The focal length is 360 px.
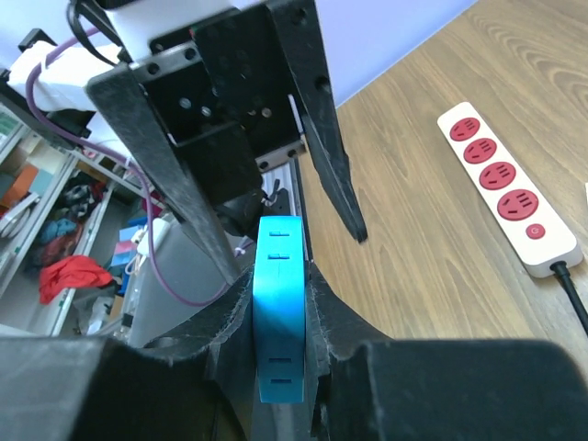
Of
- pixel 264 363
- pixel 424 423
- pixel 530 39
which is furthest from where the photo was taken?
pixel 530 39

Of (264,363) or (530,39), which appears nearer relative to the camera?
(264,363)

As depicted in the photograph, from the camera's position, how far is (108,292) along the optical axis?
2005 millimetres

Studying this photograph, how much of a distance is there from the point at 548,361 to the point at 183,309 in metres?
0.769

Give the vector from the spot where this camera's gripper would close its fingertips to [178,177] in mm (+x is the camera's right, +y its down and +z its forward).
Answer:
(-51, -41, 26)

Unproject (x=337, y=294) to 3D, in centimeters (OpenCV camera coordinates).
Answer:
(5.7, 9.7, 49.4)

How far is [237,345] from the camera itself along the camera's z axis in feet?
0.266

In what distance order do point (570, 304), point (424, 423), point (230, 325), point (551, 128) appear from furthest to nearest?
point (551, 128), point (570, 304), point (230, 325), point (424, 423)

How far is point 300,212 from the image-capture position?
2.088 ft

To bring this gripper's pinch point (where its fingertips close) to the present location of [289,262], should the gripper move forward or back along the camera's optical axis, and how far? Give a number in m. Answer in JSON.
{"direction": "back", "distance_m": 0.026}

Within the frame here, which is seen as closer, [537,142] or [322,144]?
[322,144]

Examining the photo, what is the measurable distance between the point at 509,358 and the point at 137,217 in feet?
9.192

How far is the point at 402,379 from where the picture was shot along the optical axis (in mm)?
32

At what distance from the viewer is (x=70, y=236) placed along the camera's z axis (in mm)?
2075

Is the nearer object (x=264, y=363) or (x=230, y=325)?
(x=230, y=325)

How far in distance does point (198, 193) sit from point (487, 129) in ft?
1.252

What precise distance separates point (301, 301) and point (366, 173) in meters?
0.488

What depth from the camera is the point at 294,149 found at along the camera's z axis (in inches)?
8.84

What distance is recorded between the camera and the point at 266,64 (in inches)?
7.22

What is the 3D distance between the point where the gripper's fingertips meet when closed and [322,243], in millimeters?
419

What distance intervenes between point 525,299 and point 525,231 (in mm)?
63

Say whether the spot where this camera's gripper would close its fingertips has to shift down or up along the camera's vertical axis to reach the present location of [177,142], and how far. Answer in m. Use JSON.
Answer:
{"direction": "up", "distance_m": 0.061}

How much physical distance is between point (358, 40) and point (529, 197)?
0.477 metres

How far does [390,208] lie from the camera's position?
50.6 cm

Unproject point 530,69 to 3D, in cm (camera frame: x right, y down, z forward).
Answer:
(30.4, -19.9, 46.4)

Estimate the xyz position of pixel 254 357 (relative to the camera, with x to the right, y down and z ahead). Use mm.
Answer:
(-13, 41, 110)

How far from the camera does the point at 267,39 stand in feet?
0.583
